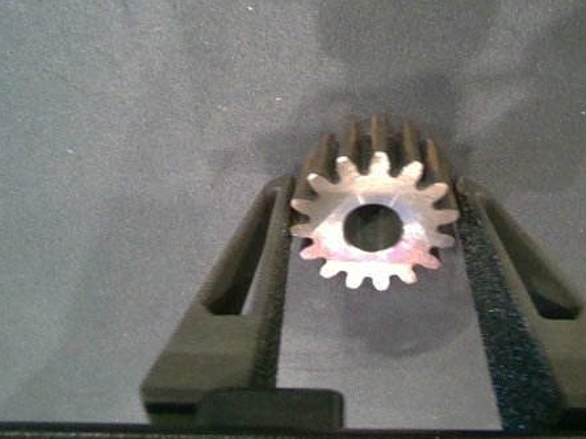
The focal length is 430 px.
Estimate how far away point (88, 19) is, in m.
0.105
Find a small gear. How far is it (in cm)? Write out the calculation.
Position in the image: (372, 195)
Opposite edges: (308, 220), (453, 220)
Apparent size = 453 - 308 = 145 px
Real size ≈ 3.8 cm
Depth = focal length * real size / apparent size = 430 * 3.8 / 145 = 11.3 cm
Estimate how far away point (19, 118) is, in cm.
12.1
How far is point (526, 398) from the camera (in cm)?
7.5
